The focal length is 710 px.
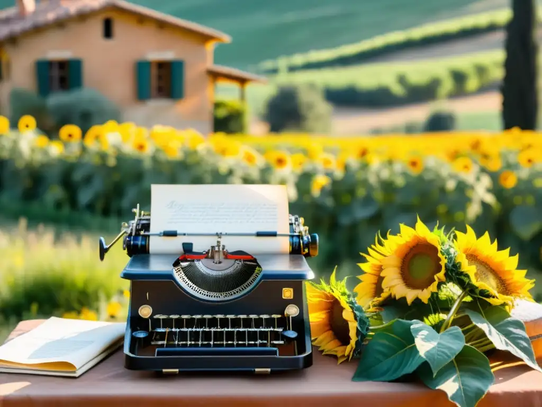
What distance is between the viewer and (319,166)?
5996 mm

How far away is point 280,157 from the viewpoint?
5984mm

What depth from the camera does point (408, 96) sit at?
26.1 meters

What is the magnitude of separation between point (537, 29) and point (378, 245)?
40.9 ft

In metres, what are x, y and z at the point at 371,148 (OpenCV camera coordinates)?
(1.09, -0.60, 7.68)

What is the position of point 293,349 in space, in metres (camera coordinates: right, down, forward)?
(0.06, 0.39, 1.92)

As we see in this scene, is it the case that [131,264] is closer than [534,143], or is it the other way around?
[131,264]

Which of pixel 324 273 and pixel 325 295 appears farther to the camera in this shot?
pixel 324 273

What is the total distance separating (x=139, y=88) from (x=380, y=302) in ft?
48.6

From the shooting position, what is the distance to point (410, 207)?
557cm

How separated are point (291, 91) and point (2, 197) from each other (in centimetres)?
1321

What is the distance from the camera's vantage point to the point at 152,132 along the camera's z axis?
22.5 ft

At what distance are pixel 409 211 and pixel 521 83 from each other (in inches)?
348

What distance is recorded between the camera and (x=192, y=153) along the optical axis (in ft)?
20.9

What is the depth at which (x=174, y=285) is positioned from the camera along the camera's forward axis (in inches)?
74.3

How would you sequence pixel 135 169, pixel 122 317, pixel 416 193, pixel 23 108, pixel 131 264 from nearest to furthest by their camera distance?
pixel 131 264
pixel 122 317
pixel 416 193
pixel 135 169
pixel 23 108

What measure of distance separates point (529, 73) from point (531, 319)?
12239mm

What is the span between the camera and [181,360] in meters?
1.79

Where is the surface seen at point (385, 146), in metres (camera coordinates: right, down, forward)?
(1.26, -0.63, 7.82)

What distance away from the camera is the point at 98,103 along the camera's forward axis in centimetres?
1530

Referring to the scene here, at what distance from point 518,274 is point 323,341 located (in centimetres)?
58

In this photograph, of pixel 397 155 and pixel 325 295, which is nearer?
pixel 325 295

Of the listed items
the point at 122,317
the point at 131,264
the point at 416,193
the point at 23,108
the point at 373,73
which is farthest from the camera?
the point at 373,73
